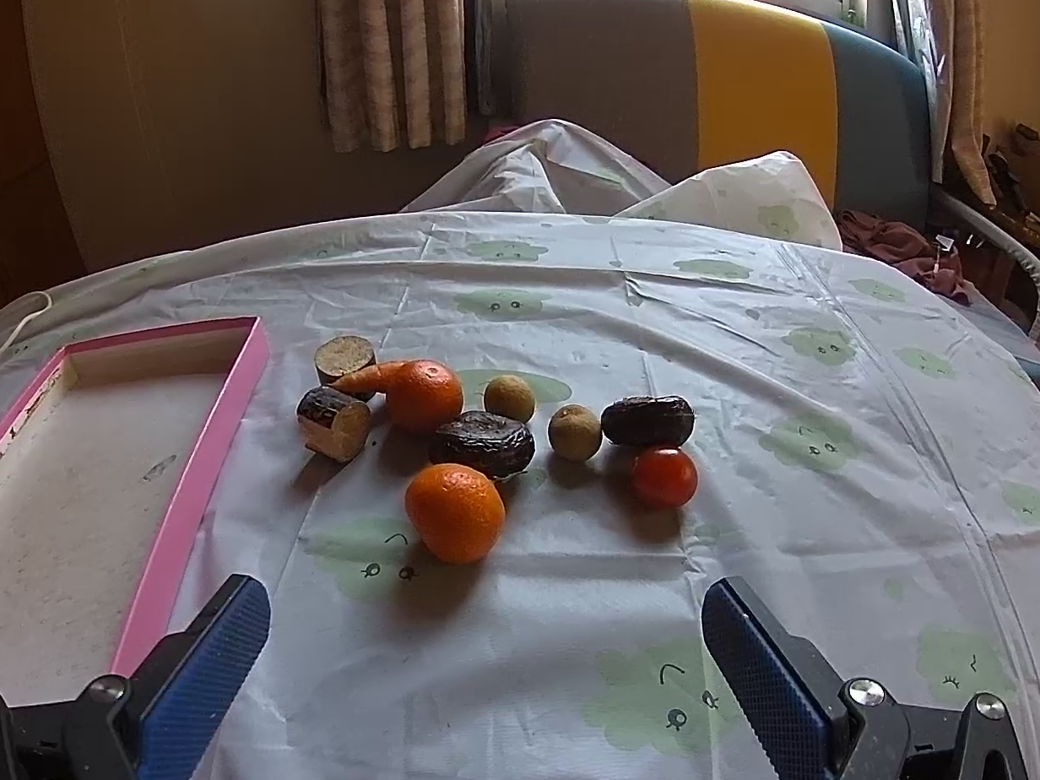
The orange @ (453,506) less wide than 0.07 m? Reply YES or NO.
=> YES
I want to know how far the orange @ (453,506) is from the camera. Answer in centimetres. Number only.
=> 18.8
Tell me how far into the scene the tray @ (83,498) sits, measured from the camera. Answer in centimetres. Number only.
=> 22.7
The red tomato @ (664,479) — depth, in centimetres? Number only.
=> 21.2
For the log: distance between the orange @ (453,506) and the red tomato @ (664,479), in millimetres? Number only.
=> 91
